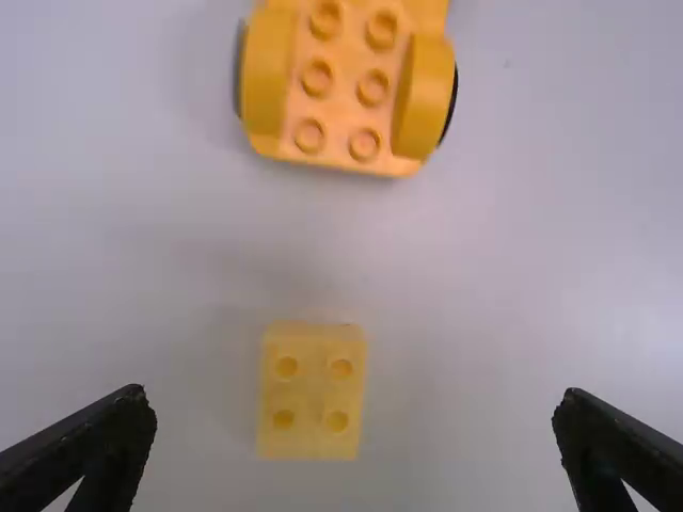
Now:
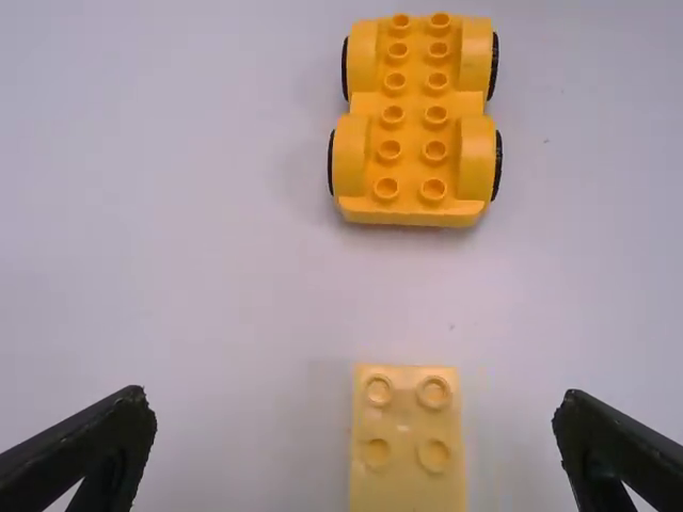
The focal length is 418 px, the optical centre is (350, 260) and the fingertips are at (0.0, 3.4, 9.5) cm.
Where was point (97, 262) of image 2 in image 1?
out of view
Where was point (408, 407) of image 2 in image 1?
[315, 378]
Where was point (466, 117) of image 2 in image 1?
[422, 42]
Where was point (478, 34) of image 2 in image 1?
out of view
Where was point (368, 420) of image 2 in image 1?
[278, 392]
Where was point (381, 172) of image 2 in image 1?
[305, 106]
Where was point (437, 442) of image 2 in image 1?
[339, 413]
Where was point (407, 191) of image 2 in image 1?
[335, 139]
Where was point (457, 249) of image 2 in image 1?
[386, 195]
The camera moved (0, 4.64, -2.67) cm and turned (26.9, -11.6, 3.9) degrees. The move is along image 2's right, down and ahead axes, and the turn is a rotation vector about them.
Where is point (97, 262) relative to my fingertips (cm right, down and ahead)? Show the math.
Match in image 1: out of view, so can't triangulate
Depth ≈ 17.5 cm
Right of the camera = (x - centre x) * depth / focal length = (97 - 350) * 17.5 / 418 = -10.6 cm
Down from the camera = (y - centre y) * depth / focal length = (262 - 260) * 17.5 / 418 = 0.1 cm
From the fingertips = (right, down, depth) - fingertips = (-10.6, 0.1, 17.5) - (0.0, 3.4, 9.5) = (-10.6, -3.3, 8.0) cm
Between the fingers? no
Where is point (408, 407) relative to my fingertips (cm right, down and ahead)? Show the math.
Match in image 1: (315, 378)
Lens distortion: small
Corrected for the turn = (315, 378) rotated by (-26.9, 11.6, -3.9) degrees = (423, 647)
Disparity in y = 647 - 407 = 240 px
Pixels from centre = 647 - 260 = 387 px
Depth = (focal length * move down - pixels from centre * move ahead) / disparity = (418 * 4.64 - 387 * (-2.67)) / 240 = (1939.52 - (-1033.29)) / 240 = 2972.81 / 240 = 12.4 cm
Right of the camera = (x - centre x) * depth / focal length = (408 - 350) * 12.4 / 418 = 1.7 cm
Down from the camera = (y - centre y) * depth / focal length = (407 - 260) * 12.4 / 418 = 4.4 cm
From the fingertips = (right, down, depth) - fingertips = (1.7, 4.4, 12.4) - (0.0, 3.4, 9.5) = (1.7, 1.0, 2.9) cm
Between the fingers? no
